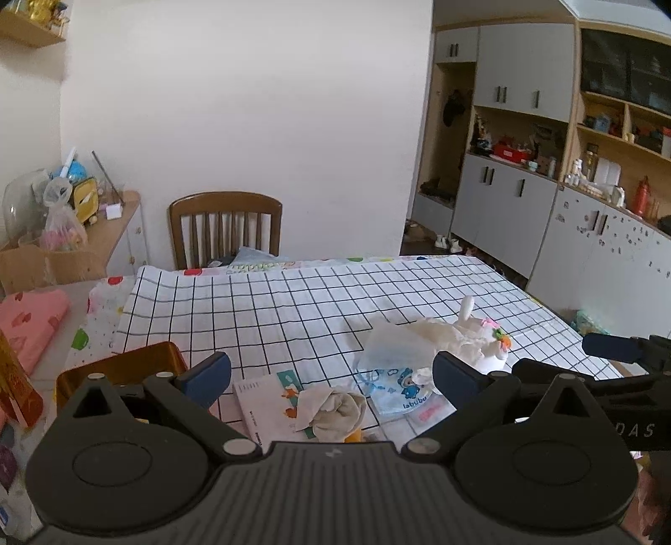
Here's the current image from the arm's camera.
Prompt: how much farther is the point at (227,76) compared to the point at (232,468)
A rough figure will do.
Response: Around 93 cm.

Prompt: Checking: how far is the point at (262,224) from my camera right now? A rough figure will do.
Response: Around 124 cm.

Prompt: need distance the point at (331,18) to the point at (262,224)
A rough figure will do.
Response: Around 96 cm.

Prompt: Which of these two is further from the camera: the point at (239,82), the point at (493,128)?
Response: The point at (493,128).

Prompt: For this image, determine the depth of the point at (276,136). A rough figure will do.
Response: Around 119 cm.

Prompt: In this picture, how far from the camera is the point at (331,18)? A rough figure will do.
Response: Around 99 cm.

